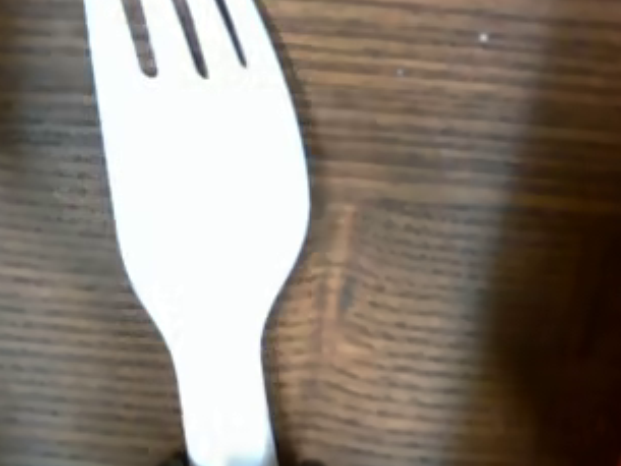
The scene depth at the white plastic fork @ (206, 200) is 3.4 inches.
By my estimate, point (550, 298) is 3.8 inches from the camera.
Relative to the camera, point (251, 167) sits at a depth of 3.4 inches.
The distance from the camera to point (355, 263) is 3.7 inches.
The z-distance from the camera to point (416, 7) is 3.5 inches.
